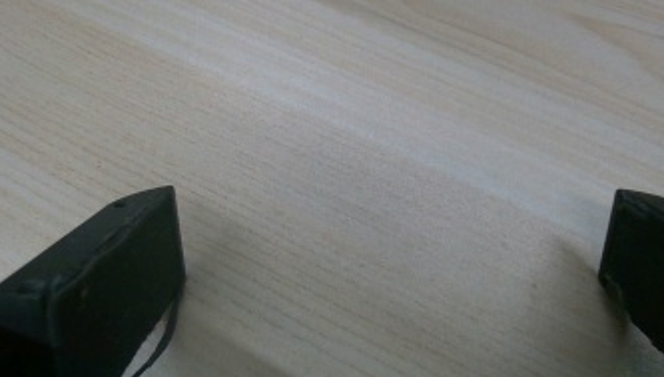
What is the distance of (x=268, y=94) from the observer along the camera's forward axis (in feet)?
0.40

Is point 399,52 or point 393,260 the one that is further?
point 399,52

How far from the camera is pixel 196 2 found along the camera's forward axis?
138 mm

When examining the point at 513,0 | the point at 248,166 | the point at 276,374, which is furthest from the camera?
the point at 513,0

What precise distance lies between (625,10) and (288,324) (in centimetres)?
13.7

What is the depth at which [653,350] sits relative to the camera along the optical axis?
0.09m

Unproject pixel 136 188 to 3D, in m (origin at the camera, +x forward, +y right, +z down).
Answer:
(0.111, -0.049, 0.000)

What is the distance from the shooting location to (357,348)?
9.3 cm

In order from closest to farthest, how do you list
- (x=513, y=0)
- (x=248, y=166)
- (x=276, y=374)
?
(x=276, y=374) < (x=248, y=166) < (x=513, y=0)

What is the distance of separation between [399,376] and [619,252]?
49mm

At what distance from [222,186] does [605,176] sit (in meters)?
0.10

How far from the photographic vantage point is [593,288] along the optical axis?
0.10 m

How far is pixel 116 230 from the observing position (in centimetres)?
6.7

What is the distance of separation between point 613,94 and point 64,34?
16.3cm

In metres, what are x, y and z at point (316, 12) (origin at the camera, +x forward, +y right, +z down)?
(0.134, -0.005, -0.055)

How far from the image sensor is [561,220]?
0.10 m

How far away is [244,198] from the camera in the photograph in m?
0.11

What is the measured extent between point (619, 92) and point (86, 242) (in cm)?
13.2

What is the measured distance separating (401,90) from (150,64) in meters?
0.07

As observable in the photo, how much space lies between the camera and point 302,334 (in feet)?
0.31

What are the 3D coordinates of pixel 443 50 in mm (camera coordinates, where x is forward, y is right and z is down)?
(125, 33, -41)

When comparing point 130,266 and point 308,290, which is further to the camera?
point 308,290

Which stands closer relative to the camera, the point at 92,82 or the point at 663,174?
the point at 663,174
